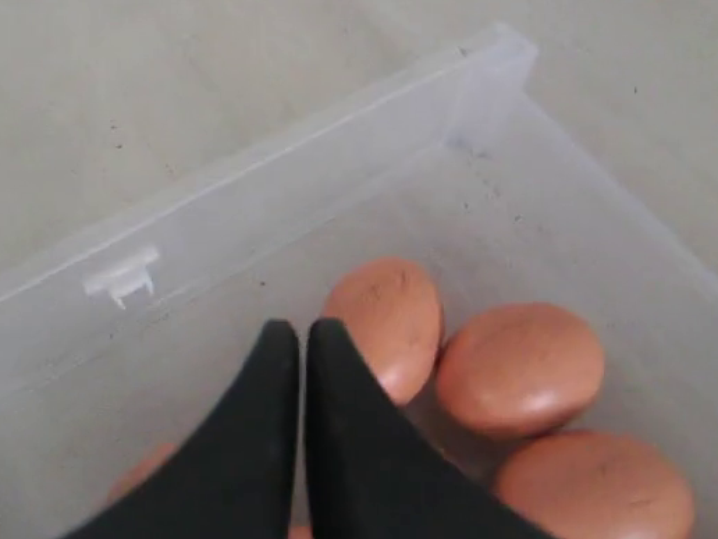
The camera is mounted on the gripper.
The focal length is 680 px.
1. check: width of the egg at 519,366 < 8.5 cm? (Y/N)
Y
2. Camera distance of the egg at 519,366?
Maybe 225 mm.
